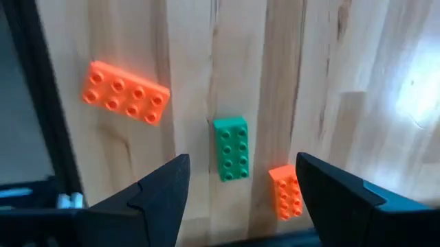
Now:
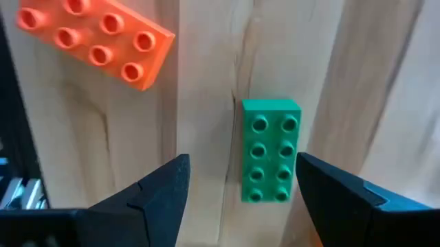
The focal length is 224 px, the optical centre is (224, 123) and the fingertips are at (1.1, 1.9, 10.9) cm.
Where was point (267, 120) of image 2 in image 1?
[229, 132]
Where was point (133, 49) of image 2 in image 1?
[151, 105]
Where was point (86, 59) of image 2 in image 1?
[123, 113]
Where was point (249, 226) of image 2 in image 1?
[227, 198]
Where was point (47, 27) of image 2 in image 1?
[100, 99]
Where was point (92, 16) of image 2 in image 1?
[127, 90]
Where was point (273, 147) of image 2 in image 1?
[235, 146]
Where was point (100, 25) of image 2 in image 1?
[132, 95]
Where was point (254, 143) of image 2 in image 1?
[224, 146]
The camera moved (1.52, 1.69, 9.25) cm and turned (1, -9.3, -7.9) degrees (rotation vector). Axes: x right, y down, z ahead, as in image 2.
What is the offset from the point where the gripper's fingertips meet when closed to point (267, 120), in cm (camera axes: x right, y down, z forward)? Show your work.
Same point in image 1: (229, 132)
Lens distortion: small
Corrected for the turn = (229, 132) rotated by (-1, 9.3, 7.9) degrees = (264, 139)
Shift in y = 139 − 120 = 19 px
Pixels from centre = 139 − 123 = 16 px
Depth = (focal length × move down − pixels from centre × move ahead) ÷ shift = (224 × 1.69 − 16 × 9.25) ÷ 19 = (378.56 − 148) ÷ 19 = 230.56 ÷ 19 = 12.1 cm
Right of the camera = (x − centre x) × depth ÷ focal length = (267 − 224) × 12.1 ÷ 224 = 2.3 cm
Down from the camera = (y − centre y) × depth ÷ focal length = (120 − 123) × 12.1 ÷ 224 = -0.2 cm
Offset = (right, down, depth) − fingertips = (2.3, -0.2, 12.1) − (1.1, 1.9, 10.9) = (1.2, -2.1, 1.2) cm
Between the fingers? no
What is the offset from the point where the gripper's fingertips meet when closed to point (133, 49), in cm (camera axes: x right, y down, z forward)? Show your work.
Same point in image 1: (151, 105)
Lens distortion: small
Corrected for the turn = (151, 105) rotated by (-1, 9.3, 7.9) degrees = (192, 102)
Shift in x = 192 − 133 = 59 px
Pixels from centre = 192 − 224 = -32 px
Depth = (focal length × move right − pixels from centre × move ahead) ÷ shift = (224 × 1.52 − (-32) × 9.25) ÷ 59 = (340.48 − (-296)) ÷ 59 = 636.48 ÷ 59 = 10.8 cm
Right of the camera = (x − centre x) × depth ÷ focal length = (133 − 224) × 10.8 ÷ 224 = -4.4 cm
Down from the camera = (y − centre y) × depth ÷ focal length = (49 − 123) × 10.8 ÷ 224 = -3.6 cm
Offset = (right, down, depth) − fingertips = (-4.4, -3.6, 10.8) − (1.1, 1.9, 10.9) = (-5.5, -5.5, -0.1) cm
Between the fingers? no
